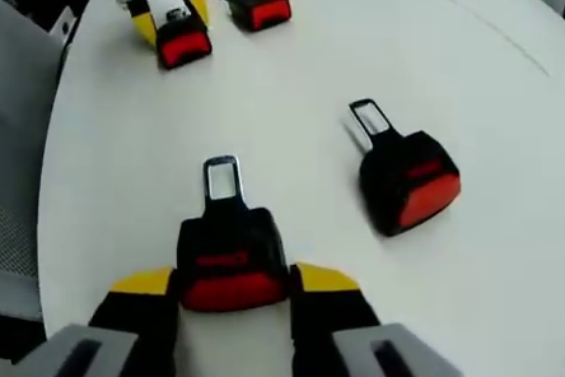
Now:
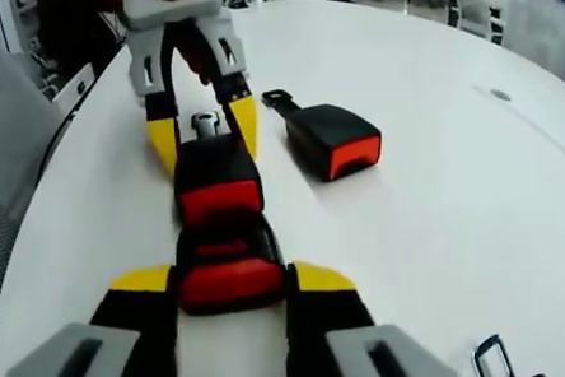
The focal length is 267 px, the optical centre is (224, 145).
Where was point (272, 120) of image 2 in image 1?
[222, 6]
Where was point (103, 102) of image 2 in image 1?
[94, 22]
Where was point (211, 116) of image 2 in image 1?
[180, 9]
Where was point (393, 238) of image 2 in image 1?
[298, 56]
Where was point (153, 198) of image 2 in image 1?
[143, 63]
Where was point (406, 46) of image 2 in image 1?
out of view
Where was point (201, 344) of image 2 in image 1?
[178, 121]
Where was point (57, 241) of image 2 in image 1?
[81, 107]
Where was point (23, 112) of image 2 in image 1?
[33, 44]
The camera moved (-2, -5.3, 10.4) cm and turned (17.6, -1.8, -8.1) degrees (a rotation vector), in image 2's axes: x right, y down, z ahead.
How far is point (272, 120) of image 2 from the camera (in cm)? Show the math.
In image 1: (222, 6)
Lens distortion: too large to triangulate
Depth ≈ 25.6 cm
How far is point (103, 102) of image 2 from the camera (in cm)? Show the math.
In image 1: (94, 22)
Lens distortion: too large to triangulate
Depth ≈ 38.7 cm
